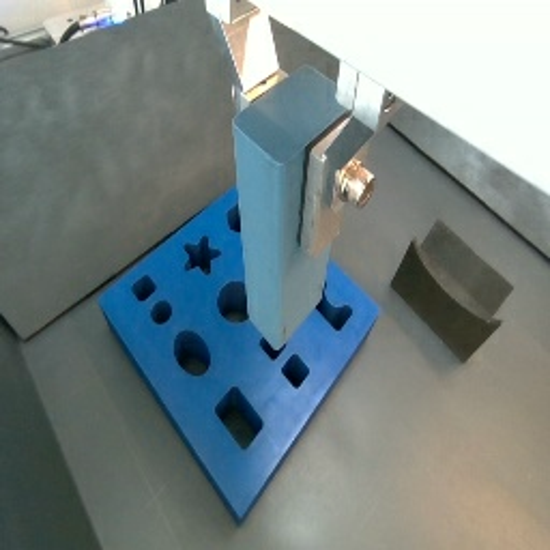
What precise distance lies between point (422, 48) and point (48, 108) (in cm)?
43.7

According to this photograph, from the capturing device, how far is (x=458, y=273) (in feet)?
1.568

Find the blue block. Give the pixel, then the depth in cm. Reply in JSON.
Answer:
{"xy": [241, 362], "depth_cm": 35.0}

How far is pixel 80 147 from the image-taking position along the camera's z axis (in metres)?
0.404

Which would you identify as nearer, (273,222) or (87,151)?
(273,222)

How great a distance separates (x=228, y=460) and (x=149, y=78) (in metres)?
0.371

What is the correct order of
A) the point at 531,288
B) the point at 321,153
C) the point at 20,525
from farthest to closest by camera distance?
the point at 531,288 → the point at 20,525 → the point at 321,153

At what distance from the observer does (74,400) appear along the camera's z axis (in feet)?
1.197

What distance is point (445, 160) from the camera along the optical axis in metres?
0.593

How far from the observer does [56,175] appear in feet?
1.286

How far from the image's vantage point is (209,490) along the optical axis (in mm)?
337

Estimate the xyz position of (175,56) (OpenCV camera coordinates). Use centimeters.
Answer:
(-12.8, -22.7, 45.8)

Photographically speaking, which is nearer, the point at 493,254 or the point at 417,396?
the point at 417,396

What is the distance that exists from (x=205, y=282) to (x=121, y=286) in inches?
3.66

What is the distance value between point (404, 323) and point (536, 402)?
168mm

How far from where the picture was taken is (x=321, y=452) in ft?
1.193

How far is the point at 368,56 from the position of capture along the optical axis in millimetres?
81

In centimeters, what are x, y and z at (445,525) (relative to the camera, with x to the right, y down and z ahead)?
(18.2, 19.1, 34.1)
